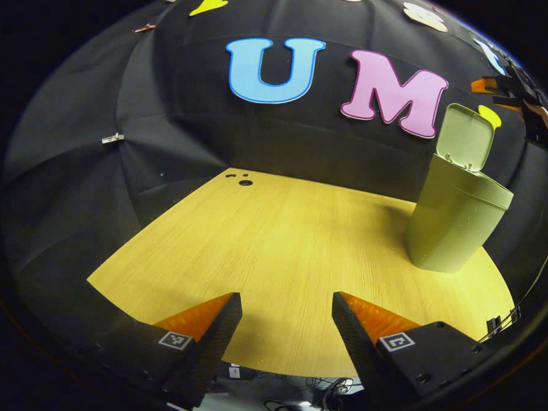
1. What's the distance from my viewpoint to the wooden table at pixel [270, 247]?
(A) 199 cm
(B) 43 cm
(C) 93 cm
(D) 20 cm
(B) 43 cm
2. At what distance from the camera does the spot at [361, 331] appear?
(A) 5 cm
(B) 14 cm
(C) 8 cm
(C) 8 cm
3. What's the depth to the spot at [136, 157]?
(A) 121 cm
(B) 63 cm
(B) 63 cm
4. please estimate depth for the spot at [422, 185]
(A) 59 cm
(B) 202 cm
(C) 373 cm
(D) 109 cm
(A) 59 cm
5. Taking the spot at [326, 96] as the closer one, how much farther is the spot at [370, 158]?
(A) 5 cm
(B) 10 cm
(B) 10 cm
